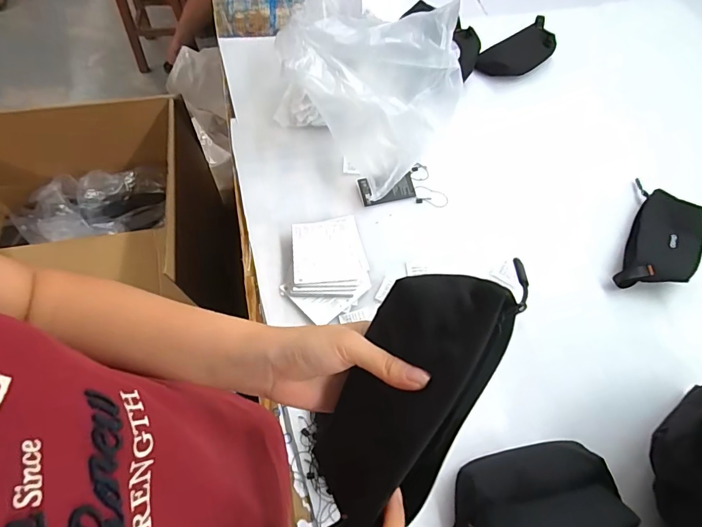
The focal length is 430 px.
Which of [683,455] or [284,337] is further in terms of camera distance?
[683,455]

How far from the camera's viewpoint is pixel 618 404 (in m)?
0.570

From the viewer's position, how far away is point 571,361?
613 millimetres

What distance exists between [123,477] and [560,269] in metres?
0.640

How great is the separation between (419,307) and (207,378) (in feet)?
0.543

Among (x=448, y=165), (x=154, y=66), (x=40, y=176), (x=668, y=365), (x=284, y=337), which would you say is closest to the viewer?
(x=284, y=337)

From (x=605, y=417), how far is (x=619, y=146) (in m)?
0.505

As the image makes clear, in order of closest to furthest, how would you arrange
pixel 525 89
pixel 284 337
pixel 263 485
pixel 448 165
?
pixel 284 337, pixel 263 485, pixel 448 165, pixel 525 89

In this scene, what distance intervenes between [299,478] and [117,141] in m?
0.935

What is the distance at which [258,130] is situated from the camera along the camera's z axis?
0.756 metres

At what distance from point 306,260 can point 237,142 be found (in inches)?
11.49

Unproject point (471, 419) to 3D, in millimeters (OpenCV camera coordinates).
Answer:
(159, 206, 563)

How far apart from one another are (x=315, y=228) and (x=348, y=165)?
156 mm

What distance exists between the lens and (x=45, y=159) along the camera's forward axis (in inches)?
41.43

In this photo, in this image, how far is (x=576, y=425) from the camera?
56.2 cm

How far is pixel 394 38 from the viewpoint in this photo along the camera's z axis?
0.597m

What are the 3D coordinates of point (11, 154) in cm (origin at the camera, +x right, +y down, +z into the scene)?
(-81.3, -26.1, 101.9)

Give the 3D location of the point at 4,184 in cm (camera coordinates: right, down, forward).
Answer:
(-92.5, -21.1, 113.7)

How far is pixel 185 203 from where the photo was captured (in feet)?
3.994

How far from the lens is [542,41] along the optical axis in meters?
0.895

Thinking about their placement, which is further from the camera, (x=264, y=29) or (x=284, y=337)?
(x=264, y=29)

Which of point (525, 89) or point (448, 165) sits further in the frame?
point (525, 89)

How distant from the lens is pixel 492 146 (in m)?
0.779
